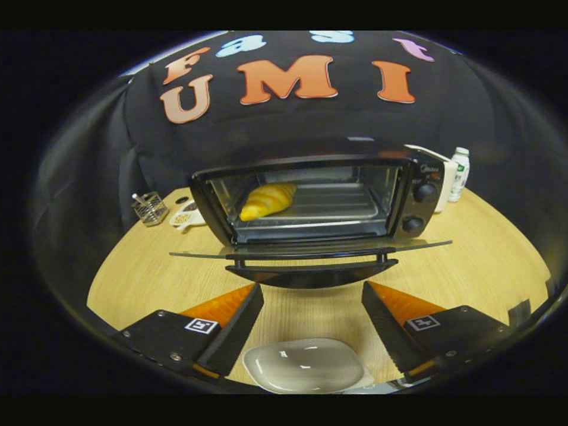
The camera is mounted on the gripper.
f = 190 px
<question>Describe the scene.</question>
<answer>A black toaster oven sits open on a light wooden table with a yellow-brown bread-like item inside. A pale dish lies in front between two gripper fingers, and a few small items stand to the sides. Colorful letters hang on a dark cloth backdrop behind.</answer>
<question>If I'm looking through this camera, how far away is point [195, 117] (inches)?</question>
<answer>29.5 inches.</answer>
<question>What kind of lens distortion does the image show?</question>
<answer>Fisheye, with dark edges</answer>
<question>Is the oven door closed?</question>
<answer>No, it's open.</answer>
